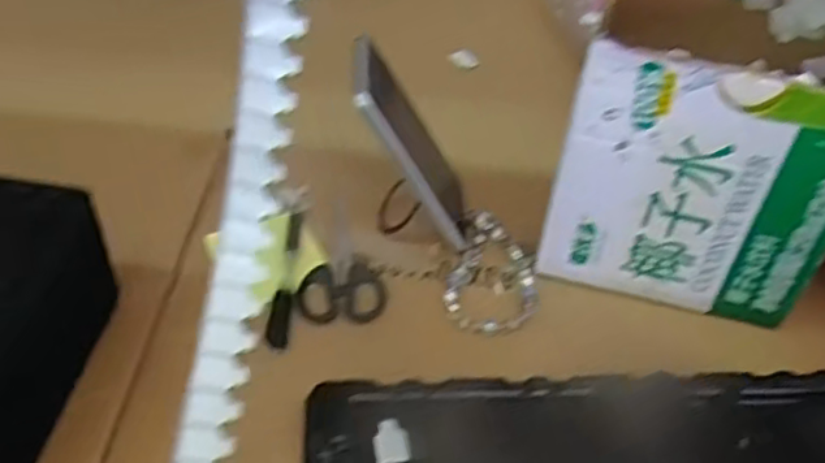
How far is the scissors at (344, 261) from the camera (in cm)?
62.7
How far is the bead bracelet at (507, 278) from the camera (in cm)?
62.1
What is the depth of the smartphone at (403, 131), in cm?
60.4
